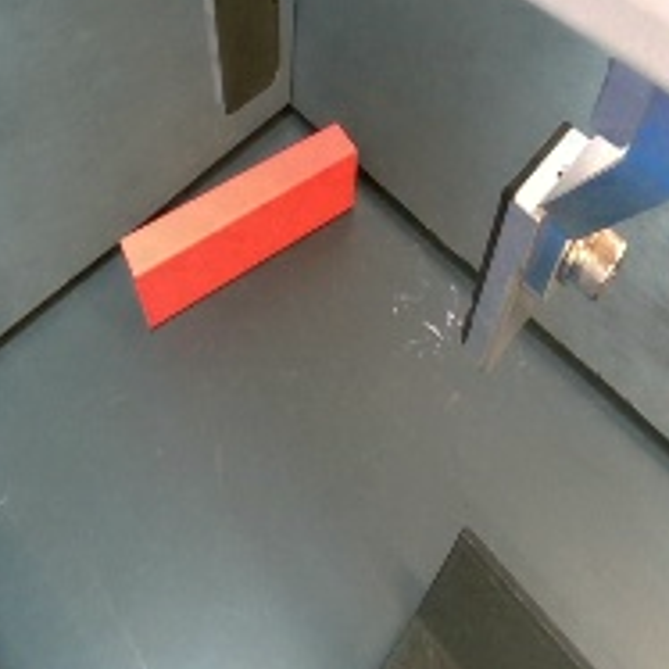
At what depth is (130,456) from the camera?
0.304m

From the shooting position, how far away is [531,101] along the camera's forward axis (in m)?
0.338

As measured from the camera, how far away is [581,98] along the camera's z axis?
1.067 ft

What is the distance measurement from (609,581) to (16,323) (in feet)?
1.150

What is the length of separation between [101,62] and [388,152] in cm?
19.1

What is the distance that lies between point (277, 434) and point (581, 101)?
22.7 centimetres

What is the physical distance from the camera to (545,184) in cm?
11.6

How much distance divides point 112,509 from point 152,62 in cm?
21.6

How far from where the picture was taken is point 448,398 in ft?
1.066

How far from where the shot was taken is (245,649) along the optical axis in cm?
26.3

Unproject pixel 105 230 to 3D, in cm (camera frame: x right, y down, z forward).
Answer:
(-14.8, -5.0, 35.5)

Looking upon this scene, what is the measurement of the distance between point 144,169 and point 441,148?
0.644 feet

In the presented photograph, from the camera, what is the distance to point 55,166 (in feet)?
1.099

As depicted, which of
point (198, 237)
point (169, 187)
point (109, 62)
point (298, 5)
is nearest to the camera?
point (198, 237)

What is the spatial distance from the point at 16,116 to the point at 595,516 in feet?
1.202

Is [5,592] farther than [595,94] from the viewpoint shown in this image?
No

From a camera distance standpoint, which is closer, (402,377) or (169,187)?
(402,377)

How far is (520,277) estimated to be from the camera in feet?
0.402

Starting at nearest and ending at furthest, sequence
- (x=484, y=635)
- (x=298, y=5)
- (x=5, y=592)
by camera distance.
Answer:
(x=484, y=635)
(x=5, y=592)
(x=298, y=5)

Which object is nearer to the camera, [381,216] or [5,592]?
[5,592]

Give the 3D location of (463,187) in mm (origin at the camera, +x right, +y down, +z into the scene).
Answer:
(82, -70, 358)

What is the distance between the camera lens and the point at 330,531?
0.949ft

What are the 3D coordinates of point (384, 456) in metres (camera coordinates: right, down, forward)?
(0.027, 0.050, 0.309)
